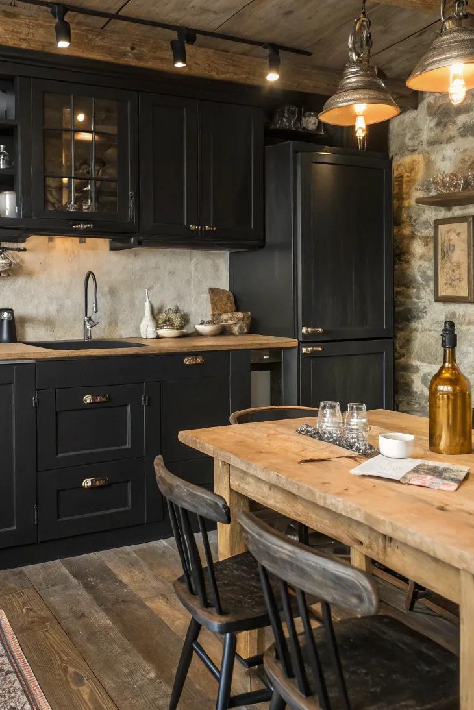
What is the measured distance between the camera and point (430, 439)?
6.74 ft

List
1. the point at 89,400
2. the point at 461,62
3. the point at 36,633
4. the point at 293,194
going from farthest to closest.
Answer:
the point at 293,194 > the point at 89,400 > the point at 36,633 > the point at 461,62

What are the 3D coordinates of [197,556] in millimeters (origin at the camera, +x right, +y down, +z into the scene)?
(-101, 507, 1753)

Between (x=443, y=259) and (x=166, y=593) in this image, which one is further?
(x=443, y=259)

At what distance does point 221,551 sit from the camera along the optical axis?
2391 mm

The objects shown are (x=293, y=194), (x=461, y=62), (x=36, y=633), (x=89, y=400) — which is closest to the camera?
(x=461, y=62)

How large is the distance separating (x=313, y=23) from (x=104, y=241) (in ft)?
5.75

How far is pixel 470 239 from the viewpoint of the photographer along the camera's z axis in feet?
13.5

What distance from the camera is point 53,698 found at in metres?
2.22

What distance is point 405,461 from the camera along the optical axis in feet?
6.21

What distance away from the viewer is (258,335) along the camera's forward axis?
436 cm

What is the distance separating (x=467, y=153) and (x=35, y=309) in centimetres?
279

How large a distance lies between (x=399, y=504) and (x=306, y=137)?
143 inches

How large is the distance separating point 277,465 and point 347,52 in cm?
317

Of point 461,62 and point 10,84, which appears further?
point 10,84

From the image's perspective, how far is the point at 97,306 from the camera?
4.11 meters

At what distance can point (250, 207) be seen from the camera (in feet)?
13.8

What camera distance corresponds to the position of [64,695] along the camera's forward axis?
224cm

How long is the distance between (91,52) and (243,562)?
2.79 metres

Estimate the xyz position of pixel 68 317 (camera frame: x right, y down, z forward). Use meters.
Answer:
(-1.02, -0.23, 4.04)

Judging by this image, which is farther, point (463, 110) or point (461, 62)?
point (463, 110)

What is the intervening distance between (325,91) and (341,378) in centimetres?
188

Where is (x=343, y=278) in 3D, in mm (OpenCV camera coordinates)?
(661, -481, 4235)
